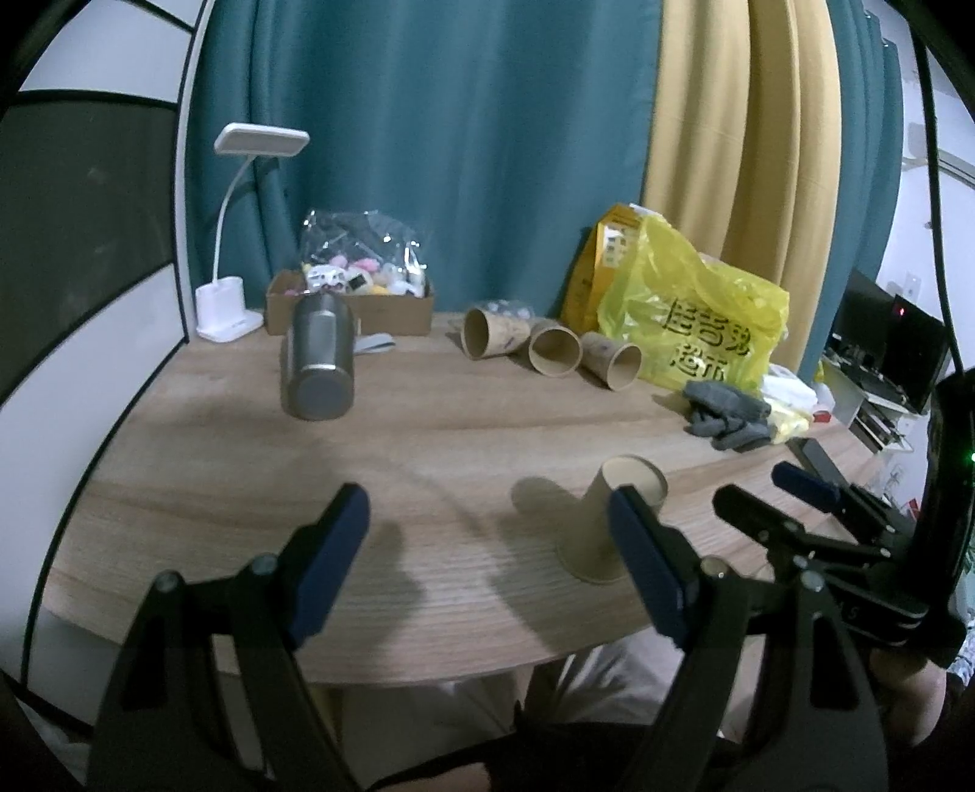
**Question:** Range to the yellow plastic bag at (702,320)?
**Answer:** 52.9 centimeters

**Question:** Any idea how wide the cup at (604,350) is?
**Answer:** 6.0 centimeters

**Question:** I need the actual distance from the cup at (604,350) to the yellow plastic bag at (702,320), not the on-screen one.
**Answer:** 19.8 centimeters

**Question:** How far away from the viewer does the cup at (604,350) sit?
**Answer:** 50.3 centimeters

